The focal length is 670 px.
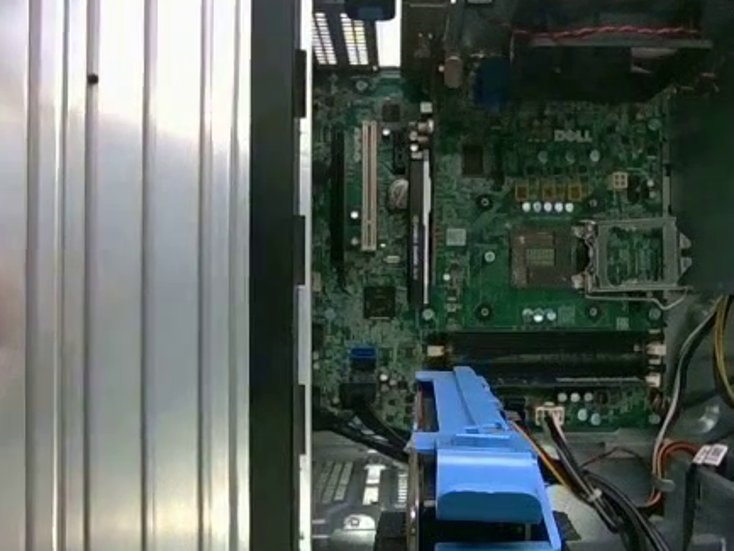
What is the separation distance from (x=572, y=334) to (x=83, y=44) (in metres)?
0.397

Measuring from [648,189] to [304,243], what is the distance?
0.872 ft

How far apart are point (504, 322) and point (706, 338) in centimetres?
14.5

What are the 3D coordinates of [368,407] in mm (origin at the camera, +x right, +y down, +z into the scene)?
(2, 78, 399)

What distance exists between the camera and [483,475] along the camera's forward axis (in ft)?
0.391

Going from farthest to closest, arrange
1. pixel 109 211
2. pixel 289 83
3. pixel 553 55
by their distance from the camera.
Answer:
pixel 109 211
pixel 553 55
pixel 289 83

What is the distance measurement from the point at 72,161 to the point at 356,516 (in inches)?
12.73

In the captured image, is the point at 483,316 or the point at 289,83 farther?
the point at 483,316

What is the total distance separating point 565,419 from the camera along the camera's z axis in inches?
17.51

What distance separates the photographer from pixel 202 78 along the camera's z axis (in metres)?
0.487

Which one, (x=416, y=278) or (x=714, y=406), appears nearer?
(x=416, y=278)

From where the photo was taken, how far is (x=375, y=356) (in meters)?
0.452

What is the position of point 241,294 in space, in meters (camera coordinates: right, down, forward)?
(-0.087, 0.013, 0.481)

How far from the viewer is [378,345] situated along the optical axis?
0.455 metres

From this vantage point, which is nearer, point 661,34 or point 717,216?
point 661,34

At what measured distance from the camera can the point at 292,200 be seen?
30.4 cm

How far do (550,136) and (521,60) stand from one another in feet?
0.410

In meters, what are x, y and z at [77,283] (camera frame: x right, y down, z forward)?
(-0.201, 0.006, 0.487)

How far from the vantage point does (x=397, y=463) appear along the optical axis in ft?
1.432

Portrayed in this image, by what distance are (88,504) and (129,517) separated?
1.22 inches

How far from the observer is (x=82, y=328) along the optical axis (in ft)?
1.594

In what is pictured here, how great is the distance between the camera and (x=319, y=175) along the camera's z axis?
46.1cm

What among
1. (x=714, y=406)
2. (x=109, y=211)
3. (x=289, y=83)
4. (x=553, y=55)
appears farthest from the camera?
(x=109, y=211)
